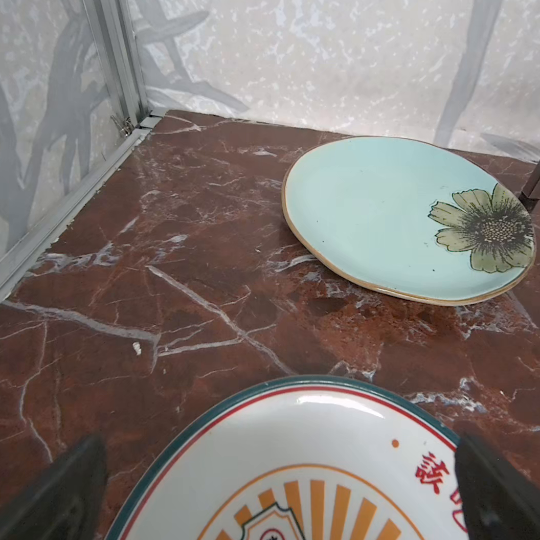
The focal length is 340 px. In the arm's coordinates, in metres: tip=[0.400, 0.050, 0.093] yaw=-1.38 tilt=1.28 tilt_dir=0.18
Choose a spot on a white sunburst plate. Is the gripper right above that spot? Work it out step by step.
White sunburst plate: pixel (309, 474)
Spot straight below the gripper: (273, 527)
Gap right in the image ≈ 0.016 m
Gap up in the image ≈ 0.019 m
Image right, in the arm's axes = (cos(yaw), sin(yaw)) = (cos(-1.38), sin(-1.38)) = (0.190, -0.982)
Image up, in the arm's axes = (-sin(yaw), cos(yaw)) = (0.982, 0.190)
Move = gap right × image right + gap up × image up = 0.016 × (0.190, -0.982) + 0.019 × (0.982, 0.190) = (0.022, -0.012) m
Target = tip + move = (0.400, 0.050) + (0.022, -0.012) = (0.422, 0.038) m
Length of the move = √(0.022² + (-0.012)²) = 0.025 m
Lined up (within 0.02 m)? 0.025 ≥ 0.02, so no
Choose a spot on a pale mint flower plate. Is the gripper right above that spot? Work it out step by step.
Pale mint flower plate: pixel (401, 214)
Spot straight below the gripper: (273, 527)
Gap right in the image ≈ 0.106 m
Gap up in the image ≈ 0.204 m
Image right, in the arm's axes = (cos(yaw), sin(yaw)) = (cos(-1.38), sin(-1.38)) = (0.190, -0.982)
Image up, in the arm's axes = (-sin(yaw), cos(yaw)) = (0.982, 0.190)
Move = gap right × image right + gap up × image up = 0.106 × (0.190, -0.982) + 0.204 × (0.982, 0.190) = (0.220, -0.065) m
Target = tip + move = (0.400, 0.050) + (0.220, -0.065) = (0.620, -0.015) m
Length of the move = √(0.220² + (-0.065)²) = 0.229 m
Lined up (within 0.02 m)? 0.229 ≥ 0.02, so no
